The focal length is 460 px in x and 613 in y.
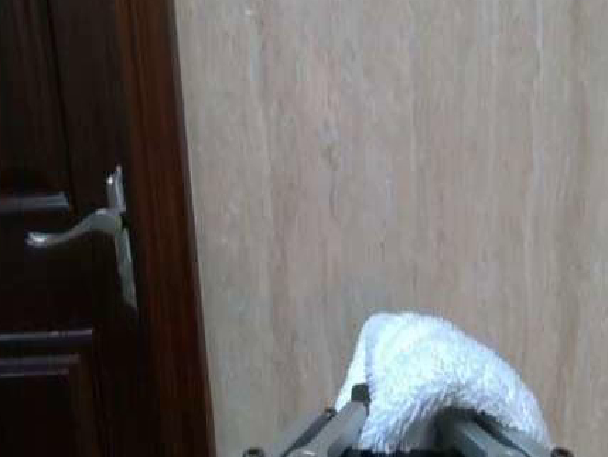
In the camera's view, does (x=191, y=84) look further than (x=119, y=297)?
No

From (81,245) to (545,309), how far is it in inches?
22.72

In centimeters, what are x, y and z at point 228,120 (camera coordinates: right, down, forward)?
(-7.6, -8.4, 49.5)

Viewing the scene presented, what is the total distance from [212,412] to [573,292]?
16.58 inches

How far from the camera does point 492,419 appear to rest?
142mm

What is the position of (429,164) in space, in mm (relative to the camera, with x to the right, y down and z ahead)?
(133, -51, 473)

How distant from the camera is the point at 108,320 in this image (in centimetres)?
64.7

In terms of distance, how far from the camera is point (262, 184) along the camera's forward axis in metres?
0.499

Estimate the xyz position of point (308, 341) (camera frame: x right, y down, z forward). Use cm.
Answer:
(0.7, 9.5, 51.7)

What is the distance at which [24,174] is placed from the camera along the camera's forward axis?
24.91 inches

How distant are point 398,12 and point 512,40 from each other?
0.391 feet

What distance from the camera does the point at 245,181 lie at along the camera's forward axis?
0.501 meters

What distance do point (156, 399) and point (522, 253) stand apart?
0.426 metres

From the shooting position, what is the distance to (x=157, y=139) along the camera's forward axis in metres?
0.489

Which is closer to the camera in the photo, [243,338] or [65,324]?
[243,338]

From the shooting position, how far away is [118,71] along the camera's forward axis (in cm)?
49.7

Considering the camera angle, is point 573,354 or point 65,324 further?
point 65,324

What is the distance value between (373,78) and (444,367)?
0.358 metres

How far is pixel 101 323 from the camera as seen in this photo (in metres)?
0.648

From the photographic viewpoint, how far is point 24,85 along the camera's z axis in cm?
61.7

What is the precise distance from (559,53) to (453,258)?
192mm
